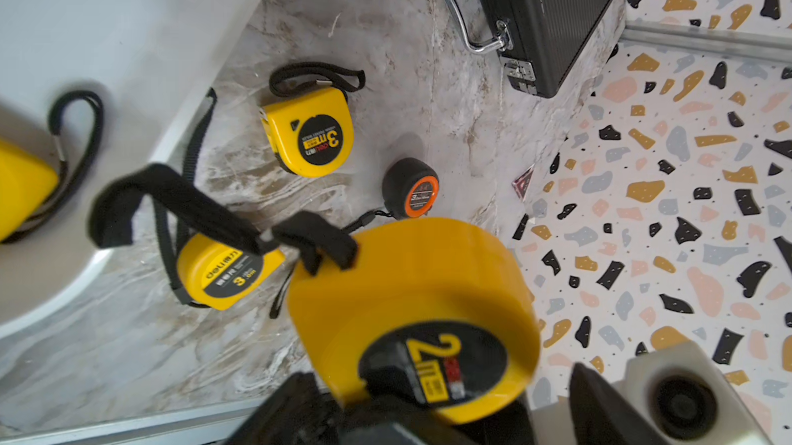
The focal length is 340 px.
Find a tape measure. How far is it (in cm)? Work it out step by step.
Pixel: (308, 129)
Endpoints: (297, 174), (318, 62)
Span in the image = √((318 − 297)² + (174 − 62)²) = 114 px
Actual span ≈ 7.6 cm
Distance = focal length × actual span ÷ span in the image = 340 × 7.6 ÷ 114 = 22.7 cm
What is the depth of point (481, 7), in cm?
34.6
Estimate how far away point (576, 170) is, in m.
0.694
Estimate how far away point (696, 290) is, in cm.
55.7
